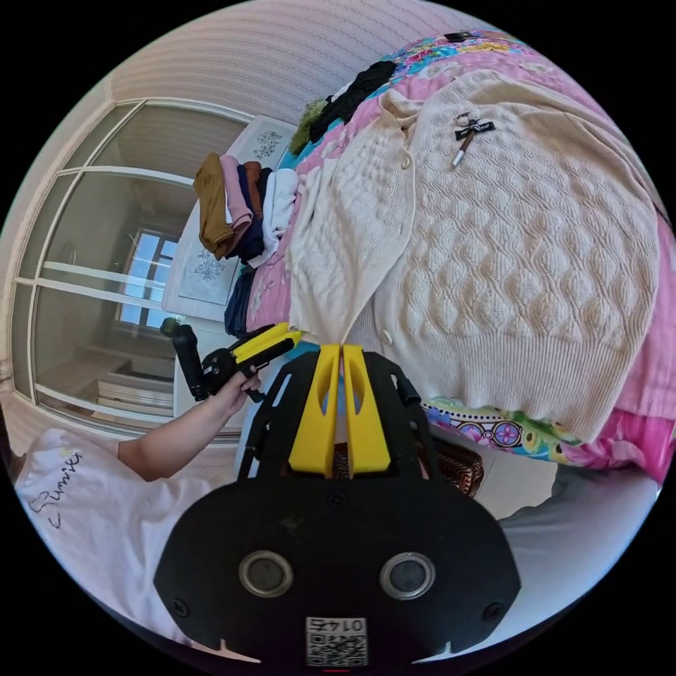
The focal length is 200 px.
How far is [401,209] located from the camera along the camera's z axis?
0.629ft

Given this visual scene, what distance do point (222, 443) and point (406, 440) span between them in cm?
178.0

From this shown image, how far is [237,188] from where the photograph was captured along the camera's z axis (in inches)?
17.06

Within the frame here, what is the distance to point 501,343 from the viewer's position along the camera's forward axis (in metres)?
0.111

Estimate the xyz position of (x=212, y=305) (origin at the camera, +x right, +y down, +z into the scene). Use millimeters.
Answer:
(-875, -275, 1183)

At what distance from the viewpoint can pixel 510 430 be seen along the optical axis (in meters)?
0.138

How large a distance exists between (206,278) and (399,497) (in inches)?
58.96

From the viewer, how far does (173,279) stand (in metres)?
0.999

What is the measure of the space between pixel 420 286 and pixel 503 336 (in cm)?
8.2

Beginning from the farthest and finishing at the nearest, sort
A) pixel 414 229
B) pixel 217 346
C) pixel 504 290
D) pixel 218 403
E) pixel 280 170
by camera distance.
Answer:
pixel 217 346
pixel 280 170
pixel 218 403
pixel 414 229
pixel 504 290

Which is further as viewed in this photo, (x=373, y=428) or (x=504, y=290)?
(x=504, y=290)

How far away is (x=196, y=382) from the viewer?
251mm

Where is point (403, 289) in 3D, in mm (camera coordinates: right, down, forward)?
(60, -53, 177)

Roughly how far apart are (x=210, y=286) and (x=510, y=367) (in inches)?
59.03

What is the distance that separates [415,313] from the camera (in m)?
0.165

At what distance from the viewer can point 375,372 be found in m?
0.095

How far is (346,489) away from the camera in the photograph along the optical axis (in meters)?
0.047

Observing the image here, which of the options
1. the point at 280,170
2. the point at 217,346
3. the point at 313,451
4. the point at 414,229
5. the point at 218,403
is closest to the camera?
the point at 313,451

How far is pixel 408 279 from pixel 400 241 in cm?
4.9

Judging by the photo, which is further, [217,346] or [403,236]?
[217,346]

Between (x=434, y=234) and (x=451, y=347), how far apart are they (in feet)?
0.347

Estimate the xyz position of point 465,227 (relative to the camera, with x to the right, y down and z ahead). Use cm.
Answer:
(10.7, -10.1, 13.0)

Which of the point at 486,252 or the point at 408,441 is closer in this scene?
the point at 408,441
